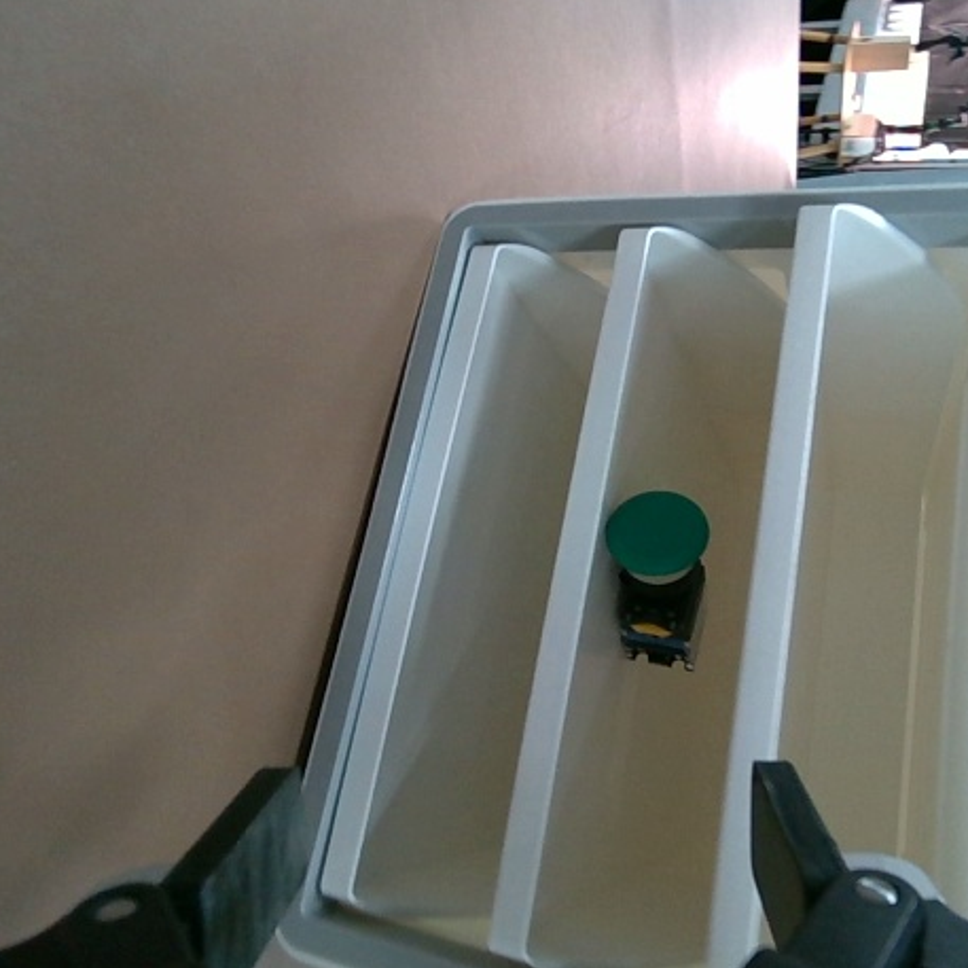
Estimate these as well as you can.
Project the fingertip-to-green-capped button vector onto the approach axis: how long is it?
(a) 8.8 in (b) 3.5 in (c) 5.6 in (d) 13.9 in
c
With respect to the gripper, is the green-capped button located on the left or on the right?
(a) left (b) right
b
